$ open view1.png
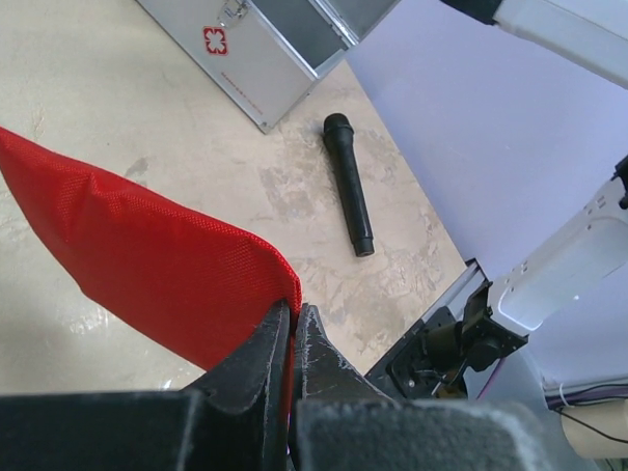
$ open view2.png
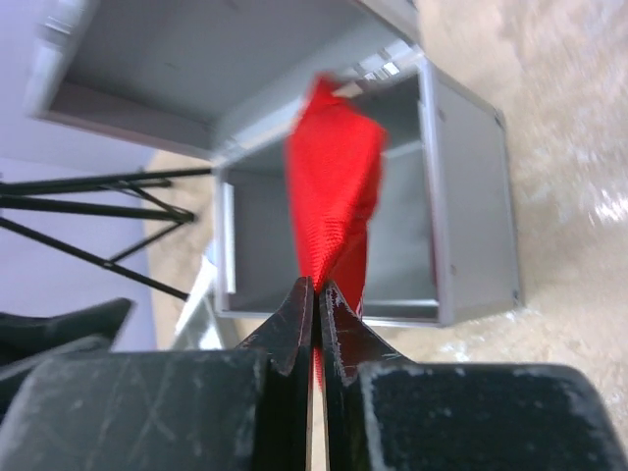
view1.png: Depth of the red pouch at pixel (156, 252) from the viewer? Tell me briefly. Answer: Its depth is about 168 mm.
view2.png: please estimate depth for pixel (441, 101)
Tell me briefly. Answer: Around 231 mm.
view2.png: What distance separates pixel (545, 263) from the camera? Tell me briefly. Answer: I'd say 279 mm.
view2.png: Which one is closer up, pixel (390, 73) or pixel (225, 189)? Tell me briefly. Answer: Pixel (390, 73) sits closer.
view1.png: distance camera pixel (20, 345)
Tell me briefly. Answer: 296 mm or so.
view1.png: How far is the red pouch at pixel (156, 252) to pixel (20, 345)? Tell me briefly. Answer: They're about 212 mm apart.
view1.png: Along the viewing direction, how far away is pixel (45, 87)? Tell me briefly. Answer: I'd estimate 393 mm.
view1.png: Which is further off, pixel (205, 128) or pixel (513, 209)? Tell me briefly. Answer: Pixel (513, 209).
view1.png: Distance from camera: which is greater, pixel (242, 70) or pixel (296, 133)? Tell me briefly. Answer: Farther: pixel (296, 133)
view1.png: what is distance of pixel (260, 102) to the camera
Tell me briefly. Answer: 543 mm, roughly.
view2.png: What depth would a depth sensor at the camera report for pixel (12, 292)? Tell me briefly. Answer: The camera is 731 mm from pixel (12, 292).
